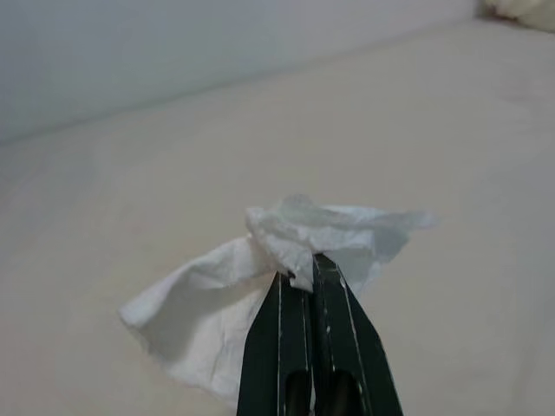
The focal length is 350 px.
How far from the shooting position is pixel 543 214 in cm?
30.3

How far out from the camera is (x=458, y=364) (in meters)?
0.218

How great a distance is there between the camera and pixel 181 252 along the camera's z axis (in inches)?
15.54

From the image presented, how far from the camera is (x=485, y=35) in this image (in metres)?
0.812

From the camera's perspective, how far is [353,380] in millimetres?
65

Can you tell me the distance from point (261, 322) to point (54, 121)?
1073 millimetres

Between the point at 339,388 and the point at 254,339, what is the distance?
0.019m

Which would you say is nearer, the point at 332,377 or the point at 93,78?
the point at 332,377

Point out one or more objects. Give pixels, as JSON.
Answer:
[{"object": "crumpled white tissue", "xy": [270, 277]}]

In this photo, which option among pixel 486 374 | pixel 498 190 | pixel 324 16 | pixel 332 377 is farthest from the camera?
pixel 324 16

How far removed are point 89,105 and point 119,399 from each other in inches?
33.55

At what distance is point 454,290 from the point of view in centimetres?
26.2

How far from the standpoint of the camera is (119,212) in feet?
1.717

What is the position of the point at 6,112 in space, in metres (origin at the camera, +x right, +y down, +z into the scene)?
(-0.720, -0.249, 0.922)

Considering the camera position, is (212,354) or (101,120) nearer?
(212,354)

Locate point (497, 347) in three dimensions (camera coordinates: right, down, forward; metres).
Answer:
(0.137, 0.088, 0.221)

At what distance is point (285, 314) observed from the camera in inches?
3.12

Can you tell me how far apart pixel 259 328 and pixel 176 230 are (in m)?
0.385
